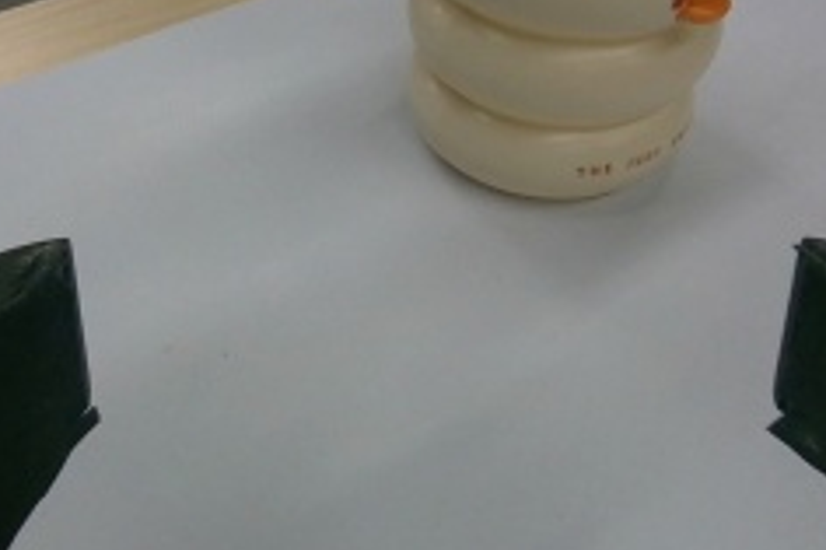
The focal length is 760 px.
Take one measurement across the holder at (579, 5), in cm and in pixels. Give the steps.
Actual size ≈ 9.4 cm
Edges: (411, 5), (729, 5)
Apparent size = 729 − 411 = 318 px
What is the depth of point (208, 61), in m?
0.33
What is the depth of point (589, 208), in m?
0.27
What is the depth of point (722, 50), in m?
0.34
